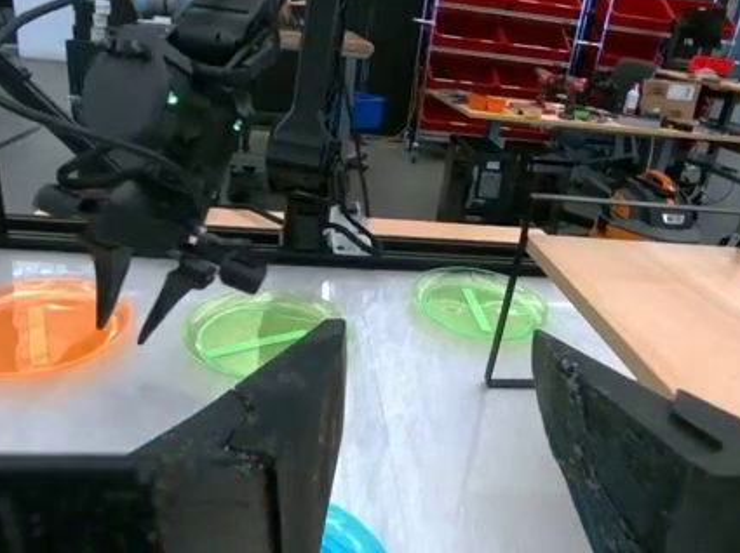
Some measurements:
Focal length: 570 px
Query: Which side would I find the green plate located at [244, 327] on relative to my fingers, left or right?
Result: left
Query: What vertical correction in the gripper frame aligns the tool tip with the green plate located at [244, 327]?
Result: Down by 20.3 centimetres.
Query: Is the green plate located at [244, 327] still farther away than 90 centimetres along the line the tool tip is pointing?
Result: No.
